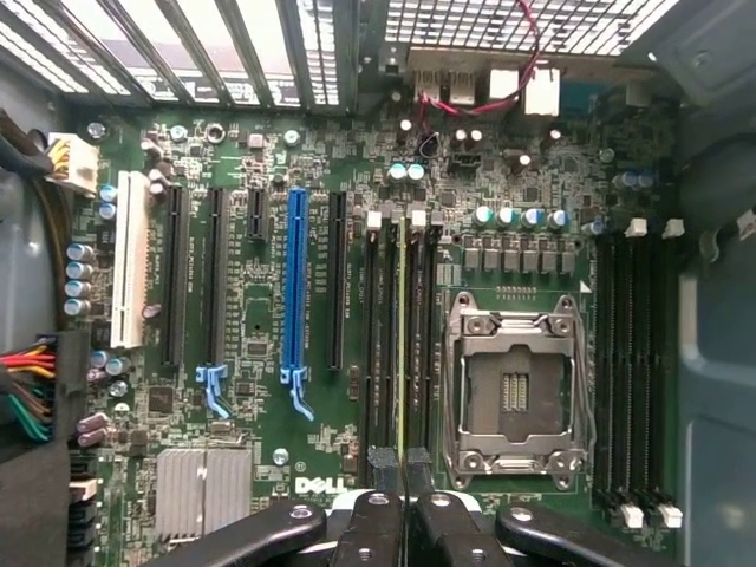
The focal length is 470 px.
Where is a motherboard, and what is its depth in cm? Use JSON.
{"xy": [308, 295], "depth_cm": 24.3}
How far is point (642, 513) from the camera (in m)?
0.231
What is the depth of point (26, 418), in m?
0.199
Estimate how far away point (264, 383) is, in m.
0.240
